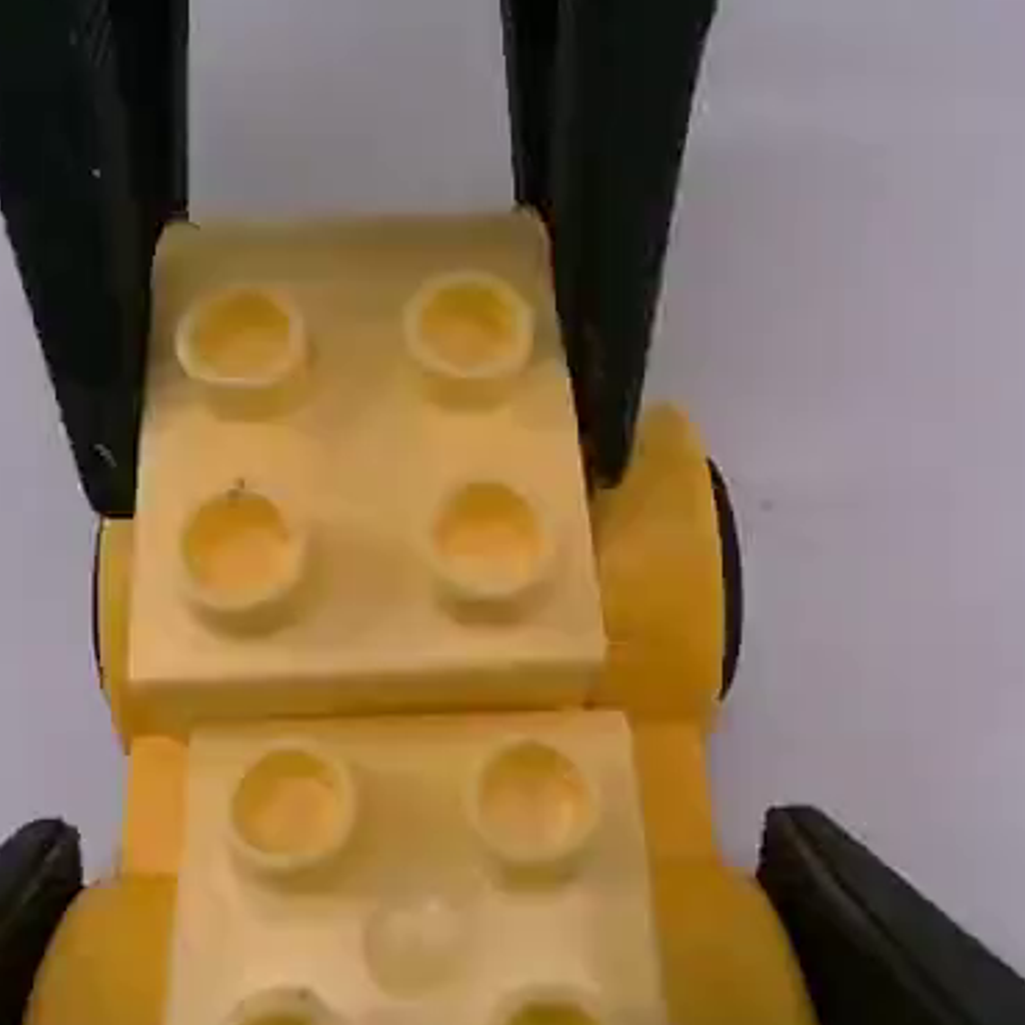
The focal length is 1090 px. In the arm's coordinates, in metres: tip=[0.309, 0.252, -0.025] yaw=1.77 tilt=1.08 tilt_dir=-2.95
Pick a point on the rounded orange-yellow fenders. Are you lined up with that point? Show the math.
Rounded orange-yellow fenders: at (95, 1009)
Spot straight below the gripper: (433, 878)
Error right in the image ≈ -0.023 m
Error up in the image ≈ -0.013 m
Image right, in the arm's axes = (cos(yaw), sin(yaw)) = (cos(1.77), sin(1.77)) = (-0.198, 0.980)
Image up, in the arm's axes = (-sin(yaw), cos(yaw)) = (-0.980, -0.198)
Move = error right × image right + error up × image up = -0.023 × (-0.198, 0.980) + (-0.013) × (-0.980, -0.198) = (0.017, -0.020) m
New position = tip + move = (0.309, 0.252) + (0.017, -0.020) = (0.326, 0.232) m
Distance to move = √(0.017² + (-0.020)²) = 0.026 m
Lined up (within 0.02 m)? 0.026 ≥ 0.02, so no
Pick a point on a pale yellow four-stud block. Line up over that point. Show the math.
Pale yellow four-stud block: at (370, 459)
Spot straight below the gripper: (433, 878)
Error right in the image ≈ -0.005 m
Error up in the image ≈ 0.021 m
Image right, in the arm's axes = (cos(yaw), sin(yaw)) = (cos(1.77), sin(1.77)) = (-0.198, 0.980)
Image up, in the arm's axes = (-sin(yaw), cos(yaw)) = (-0.980, -0.198)
Move = error right × image right + error up × image up = -0.005 × (-0.198, 0.980) + 0.021 × (-0.980, -0.198) = (-0.020, -0.009) m
New position = tip + move = (0.309, 0.252) + (-0.020, -0.009) = (0.289, 0.243) m
Distance to move = √((-0.020)² + (-0.009)²) = 0.022 m
Lined up already (within 0.02 m)? 0.022 ≥ 0.02, so no
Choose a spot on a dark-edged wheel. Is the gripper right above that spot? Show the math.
Dark-edged wheel: at (729, 581)
Spot straight below the gripper: (433, 878)
Error right in the image ≈ 0.028 m
Error up in the image ≈ 0.026 m
Image right, in the arm's axes = (cos(yaw), sin(yaw)) = (cos(1.77), sin(1.77)) = (-0.198, 0.980)
Image up, in the arm's axes = (-sin(yaw), cos(yaw)) = (-0.980, -0.198)
Move = error right × image right + error up × image up = 0.028 × (-0.198, 0.980) + 0.026 × (-0.980, -0.198) = (-0.031, 0.022) m
New position = tip + move = (0.309, 0.252) + (-0.031, 0.022) = (0.278, 0.274) m
Distance to move = √((-0.031)² + 0.022²) = 0.038 m
Lined up (within 0.02 m)? 0.038 ≥ 0.02, so no
